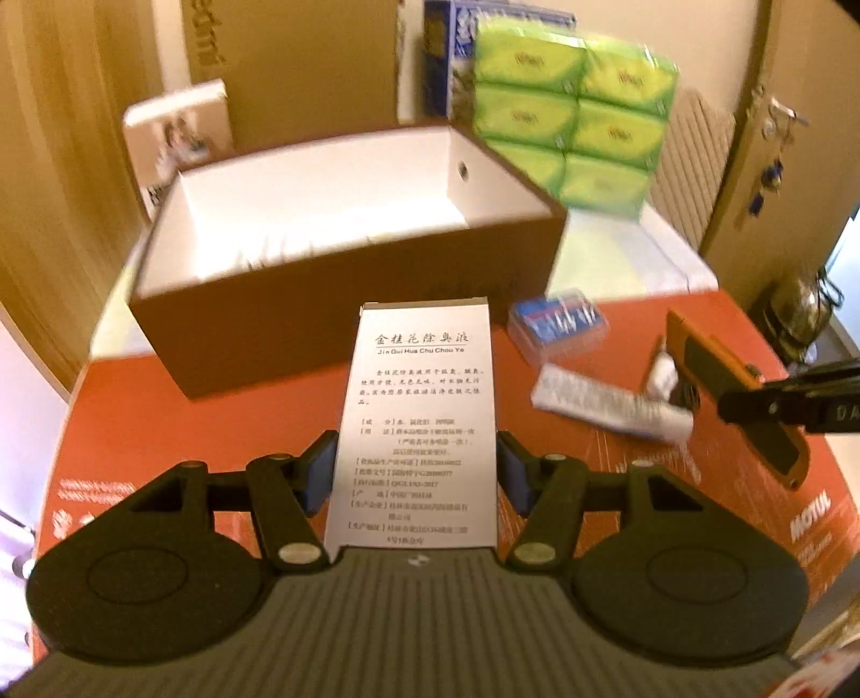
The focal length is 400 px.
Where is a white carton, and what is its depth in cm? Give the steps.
Location: (422, 398)
Edge pixels: (339, 428), (495, 424)
Span in the image = √((495 − 339)² + (428 − 424)²) = 156 px
Real span ≈ 5.5 cm
Depth = focal length × real span / span in the image = 400 × 5.5 / 156 = 14.1 cm
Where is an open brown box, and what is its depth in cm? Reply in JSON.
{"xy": [344, 322], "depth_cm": 29.9}
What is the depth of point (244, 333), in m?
0.27
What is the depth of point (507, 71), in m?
0.40
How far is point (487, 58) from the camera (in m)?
0.39
